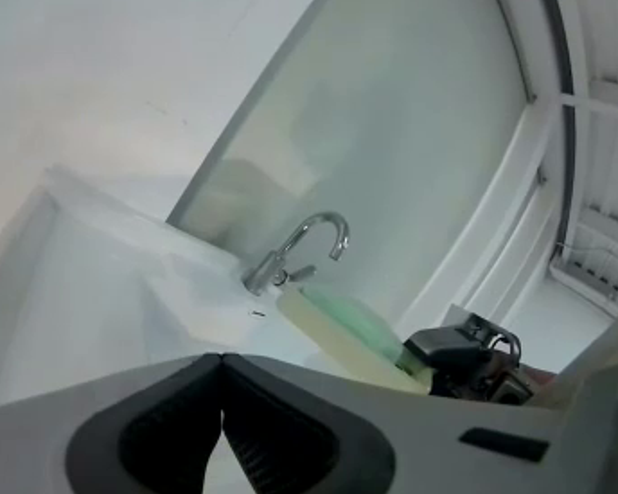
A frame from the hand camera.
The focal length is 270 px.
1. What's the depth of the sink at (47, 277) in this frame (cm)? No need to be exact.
approximately 22 cm
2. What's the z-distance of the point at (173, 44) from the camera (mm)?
approximately 348 mm
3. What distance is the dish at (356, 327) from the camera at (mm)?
approximately 193 mm
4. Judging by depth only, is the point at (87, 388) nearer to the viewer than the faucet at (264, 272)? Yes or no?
yes
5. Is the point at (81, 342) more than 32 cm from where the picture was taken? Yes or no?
no
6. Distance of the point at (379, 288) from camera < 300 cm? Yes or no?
yes
